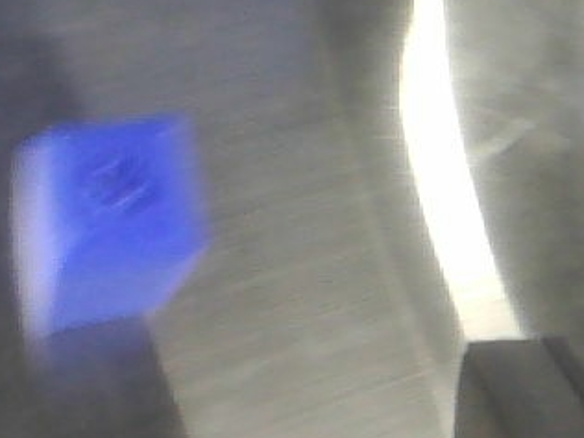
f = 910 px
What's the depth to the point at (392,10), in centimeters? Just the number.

39.2

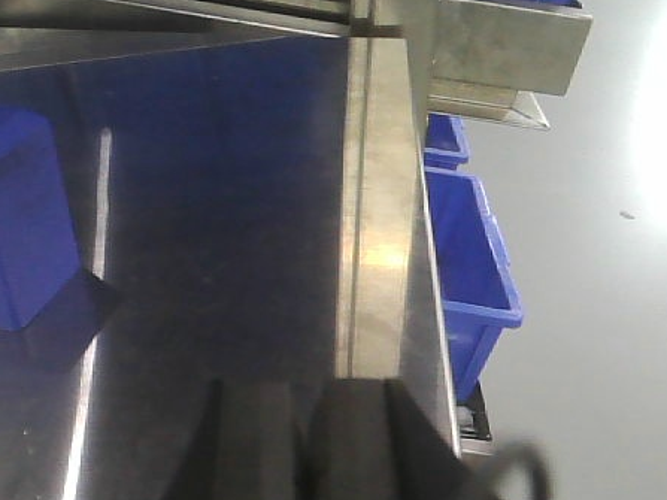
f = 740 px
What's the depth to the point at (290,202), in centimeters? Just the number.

36.2

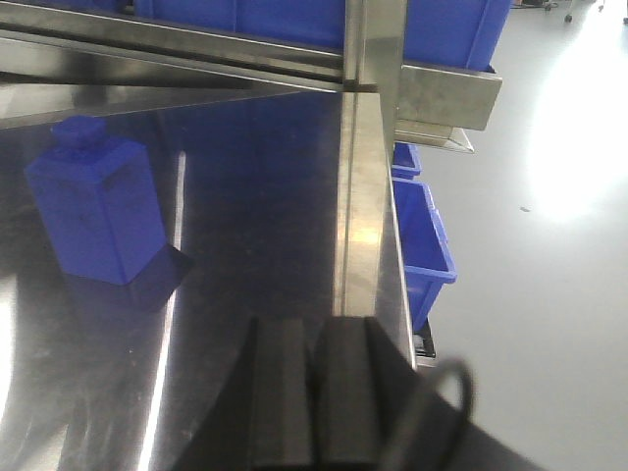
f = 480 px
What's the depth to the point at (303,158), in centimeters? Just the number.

42.0

